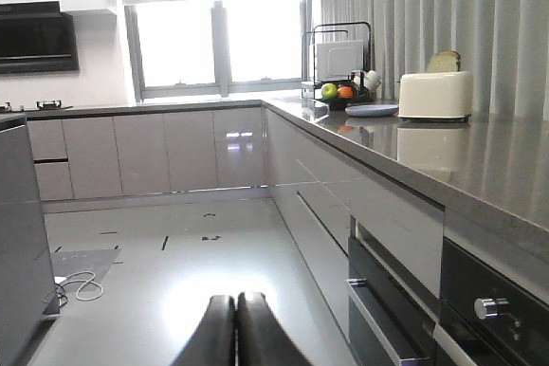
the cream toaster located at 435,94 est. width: 13.7 cm
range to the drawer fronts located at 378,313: 123.7 cm
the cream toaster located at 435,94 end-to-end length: 22.4 cm
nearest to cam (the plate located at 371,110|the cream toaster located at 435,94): the cream toaster
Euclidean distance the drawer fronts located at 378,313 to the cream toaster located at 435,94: 72.6 cm
